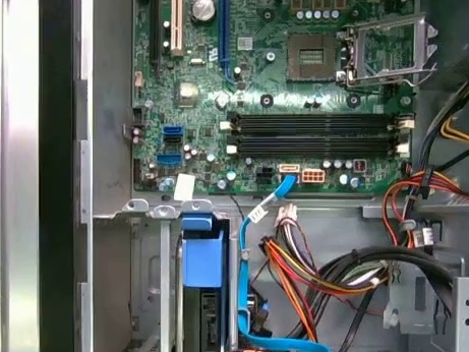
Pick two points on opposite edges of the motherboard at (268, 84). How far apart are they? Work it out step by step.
Actual span ≈ 24.5 cm
Endpoints: (133, 84), (413, 84)
Span in the image = 413 − 133 = 280 px
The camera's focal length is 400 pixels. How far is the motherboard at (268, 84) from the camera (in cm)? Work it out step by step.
Distance = focal length × actual span / span in the image = 400 × 24.5 / 280 = 35.0 cm
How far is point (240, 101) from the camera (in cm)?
35.7
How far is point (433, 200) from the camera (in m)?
0.319
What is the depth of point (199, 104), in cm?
36.2
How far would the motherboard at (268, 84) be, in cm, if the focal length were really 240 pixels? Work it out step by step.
Distance = focal length × actual span / span in the image = 240 × 24.5 / 280 = 21.0 cm
